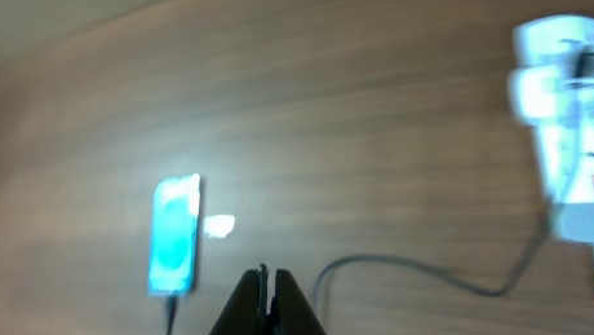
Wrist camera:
In the real world, the longest dimension of the phone is about 6 in.
The phone appears at a camera distance of 22 in.
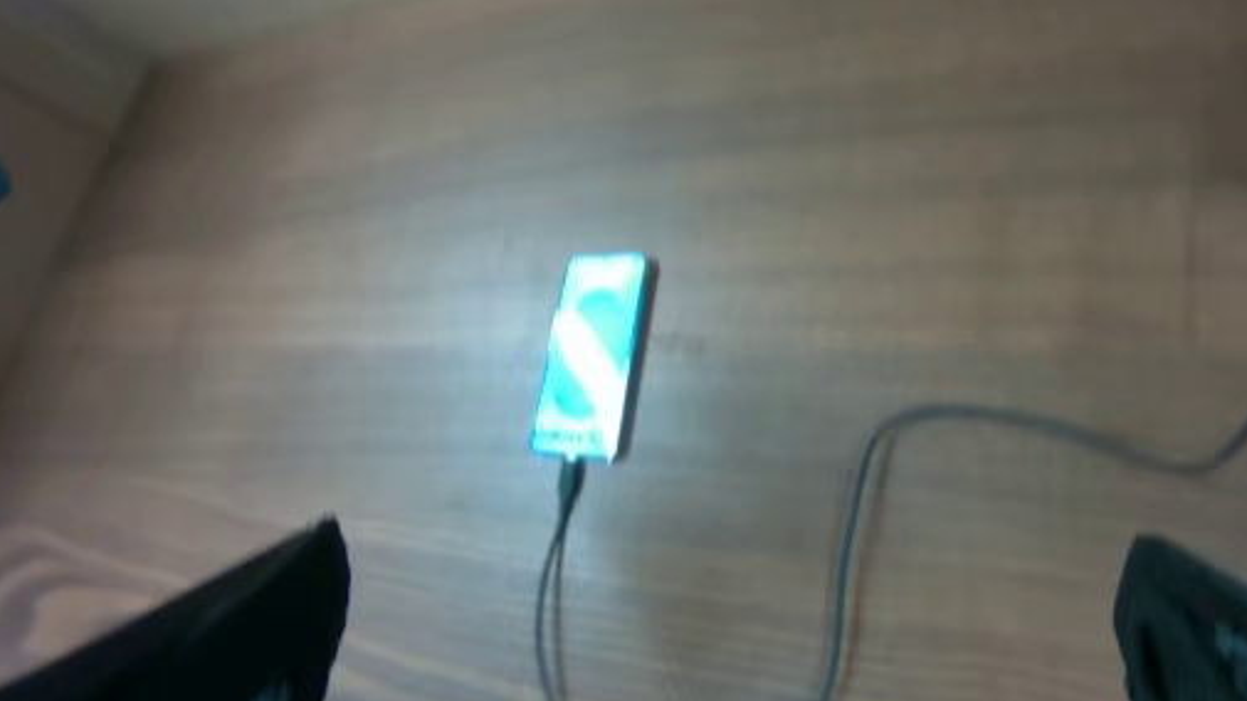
The phone appears at a camera distance of 23 in.
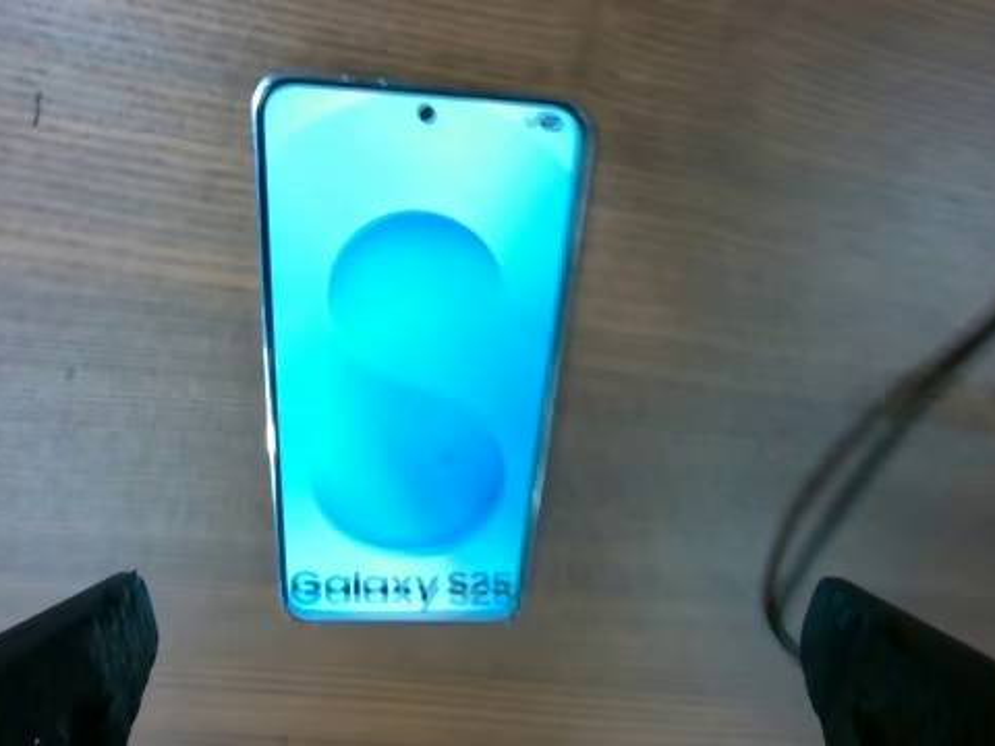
The phone appears at a camera distance of 6 in.
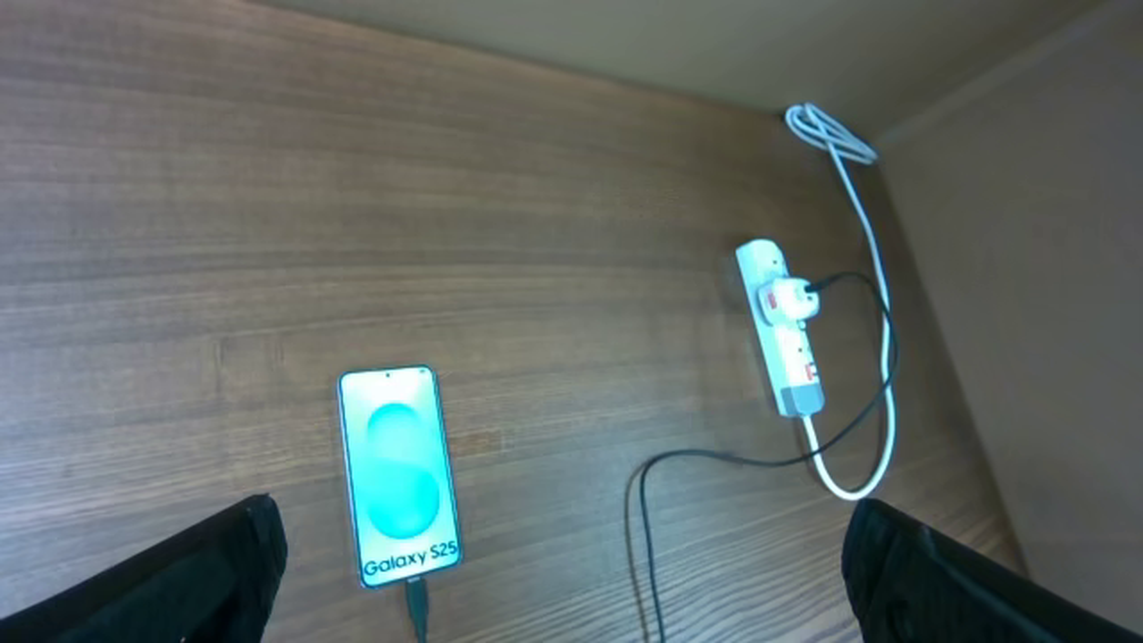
The phone appears at a camera distance of 16 in.
